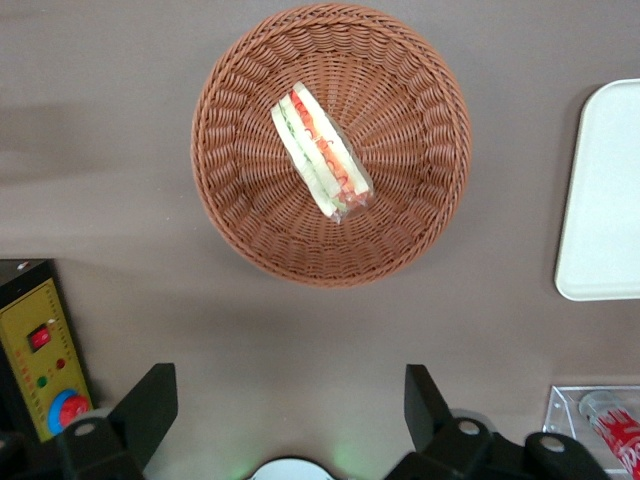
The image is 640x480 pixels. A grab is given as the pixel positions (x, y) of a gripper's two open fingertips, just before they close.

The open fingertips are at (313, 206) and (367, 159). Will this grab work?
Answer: Yes

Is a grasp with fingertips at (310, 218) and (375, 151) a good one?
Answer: Yes

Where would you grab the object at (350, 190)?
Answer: [[292, 192], [367, 145]]

